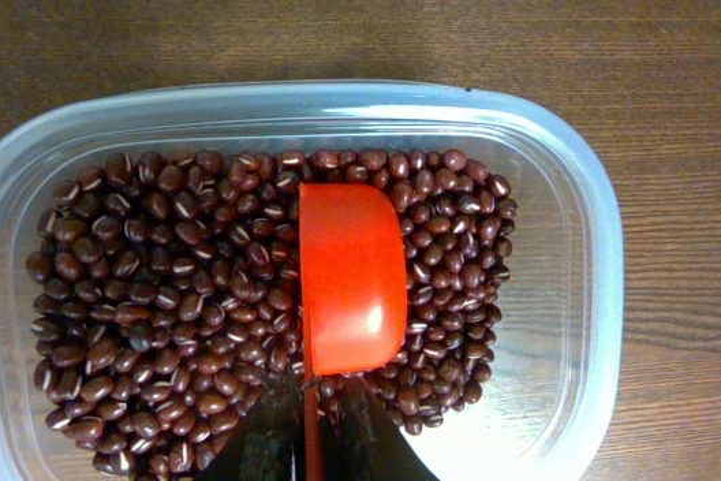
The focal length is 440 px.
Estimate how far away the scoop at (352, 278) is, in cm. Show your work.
True size ≈ 2.8 cm
Edges: (302, 281), (404, 276)
Apparent size = √((404 - 302)² + (281 - 276)²) = 102 px
Distance = focal length × true size / apparent size = 440 × 2.8 / 102 = 12.1 cm
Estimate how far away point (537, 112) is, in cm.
10.7
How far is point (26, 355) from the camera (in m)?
0.107
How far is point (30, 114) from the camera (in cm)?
16.2
